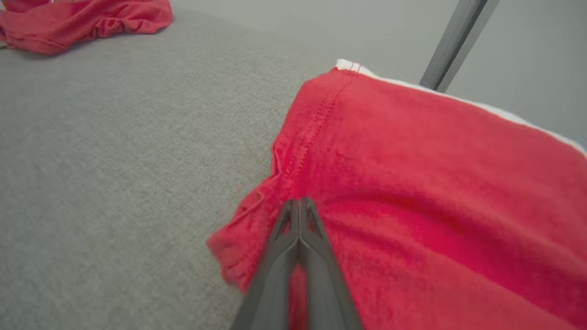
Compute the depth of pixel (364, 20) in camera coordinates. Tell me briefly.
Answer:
In camera coordinates, pixel (364, 20) has a depth of 20in.
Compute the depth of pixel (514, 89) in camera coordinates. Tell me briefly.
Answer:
In camera coordinates, pixel (514, 89) has a depth of 16in.
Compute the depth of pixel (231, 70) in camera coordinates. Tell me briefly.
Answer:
In camera coordinates, pixel (231, 70) has a depth of 8in.
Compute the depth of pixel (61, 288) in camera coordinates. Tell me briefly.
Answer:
In camera coordinates, pixel (61, 288) has a depth of 3in.
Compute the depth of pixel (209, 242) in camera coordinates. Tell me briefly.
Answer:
In camera coordinates, pixel (209, 242) has a depth of 4in.
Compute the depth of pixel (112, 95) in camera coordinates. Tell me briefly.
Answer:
In camera coordinates, pixel (112, 95) has a depth of 7in.
